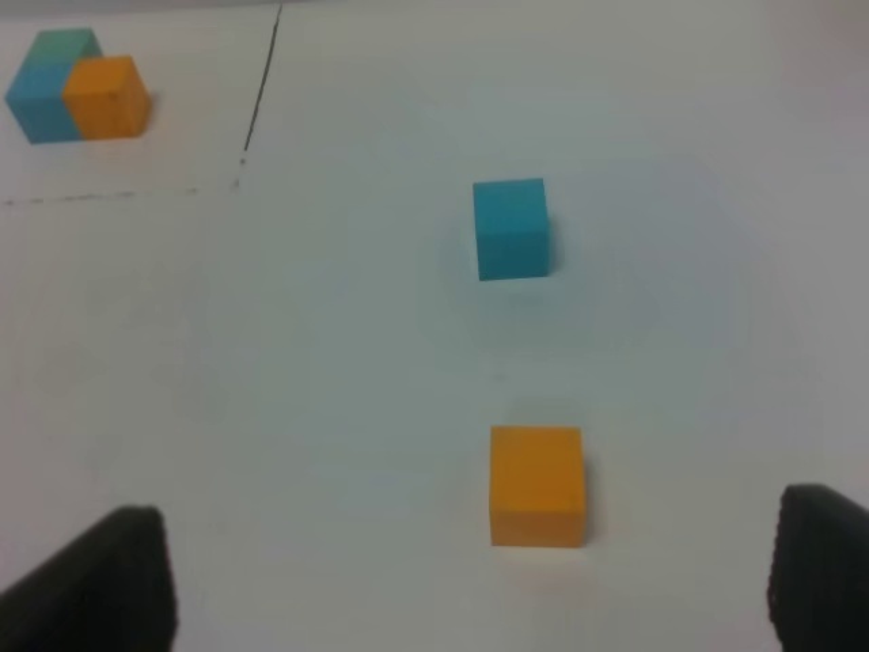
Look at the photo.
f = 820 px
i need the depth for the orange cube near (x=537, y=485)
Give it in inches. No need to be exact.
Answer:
14 inches
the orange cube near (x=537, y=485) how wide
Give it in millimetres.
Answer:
39 millimetres
